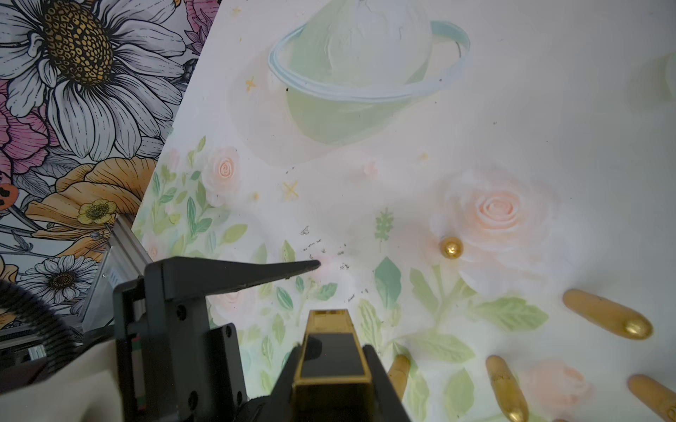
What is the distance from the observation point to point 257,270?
135mm

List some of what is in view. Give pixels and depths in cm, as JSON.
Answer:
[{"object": "tube", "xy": [329, 350], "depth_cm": 8.9}]

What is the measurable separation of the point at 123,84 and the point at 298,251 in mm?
435

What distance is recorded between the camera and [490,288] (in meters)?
0.23

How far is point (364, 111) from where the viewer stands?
0.30 m

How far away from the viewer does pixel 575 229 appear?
0.21 m

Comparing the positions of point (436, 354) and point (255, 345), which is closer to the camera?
point (436, 354)

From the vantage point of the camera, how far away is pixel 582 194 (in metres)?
0.21

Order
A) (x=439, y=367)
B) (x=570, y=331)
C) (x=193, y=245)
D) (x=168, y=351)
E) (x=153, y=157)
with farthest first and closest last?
(x=153, y=157) > (x=193, y=245) > (x=439, y=367) > (x=570, y=331) > (x=168, y=351)

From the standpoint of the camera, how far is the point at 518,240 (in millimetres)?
224

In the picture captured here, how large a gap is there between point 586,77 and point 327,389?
31.5 cm

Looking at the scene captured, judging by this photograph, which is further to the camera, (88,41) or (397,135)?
(88,41)

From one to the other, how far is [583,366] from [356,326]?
0.20 m

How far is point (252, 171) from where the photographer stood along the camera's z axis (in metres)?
0.37

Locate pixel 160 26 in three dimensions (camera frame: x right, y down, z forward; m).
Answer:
(-0.306, -0.325, 0.423)

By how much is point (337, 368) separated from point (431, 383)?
0.23 meters

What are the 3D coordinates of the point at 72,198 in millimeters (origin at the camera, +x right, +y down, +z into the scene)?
(-499, -40, 453)

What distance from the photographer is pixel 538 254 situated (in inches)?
8.56
